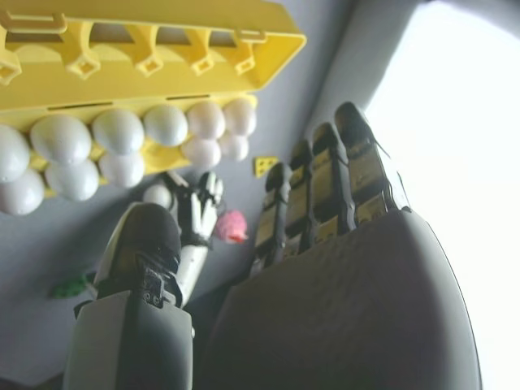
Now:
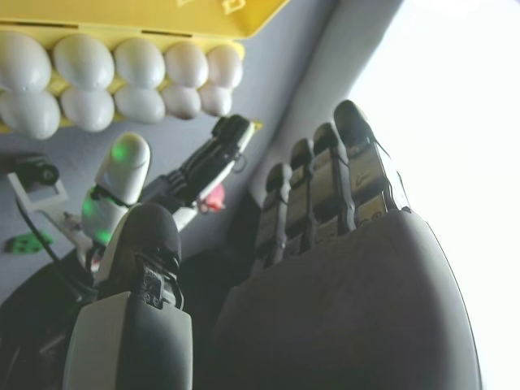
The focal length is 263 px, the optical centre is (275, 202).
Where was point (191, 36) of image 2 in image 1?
[209, 95]
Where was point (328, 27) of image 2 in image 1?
[333, 66]
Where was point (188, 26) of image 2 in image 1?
[206, 88]
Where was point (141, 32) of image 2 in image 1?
[166, 99]
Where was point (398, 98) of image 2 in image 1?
[408, 125]
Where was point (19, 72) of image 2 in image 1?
[64, 148]
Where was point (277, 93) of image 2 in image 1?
[290, 129]
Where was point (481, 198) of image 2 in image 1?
[507, 217]
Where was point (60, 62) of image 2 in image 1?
[98, 134]
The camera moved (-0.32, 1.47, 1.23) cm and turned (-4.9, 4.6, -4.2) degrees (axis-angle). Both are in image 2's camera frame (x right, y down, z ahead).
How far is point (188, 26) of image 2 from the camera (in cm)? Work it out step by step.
Same point in image 1: (206, 88)
Lens distortion: small
With the camera's turn undone = (206, 88) rotated by (4.9, -4.6, 4.2) degrees = (189, 51)
Shift in y = 51 - 26 = 25 px
Pixels from centre = 51 - 202 = -151 px
Depth = (focal length * move down - pixels from centre * move ahead) / shift = (263 * 1.47 - (-151) * 1.23) / 25 = (386.61 - (-185.73)) / 25 = 572.34 / 25 = 22.9 cm
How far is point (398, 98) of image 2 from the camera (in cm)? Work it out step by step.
Same point in image 1: (408, 125)
Lens distortion: small
With the camera's turn undone = (408, 125) rotated by (4.9, -4.6, 4.2) degrees = (392, 113)
Shift in y = 113 - 98 = 15 px
Pixels from centre = 113 - 202 = -89 px
Depth = (focal length * move down - pixels from centre * move ahead) / shift = (263 * 1.47 - (-89) * 1.23) / 15 = (386.61 - (-109.47)) / 15 = 496.08 / 15 = 33.1 cm
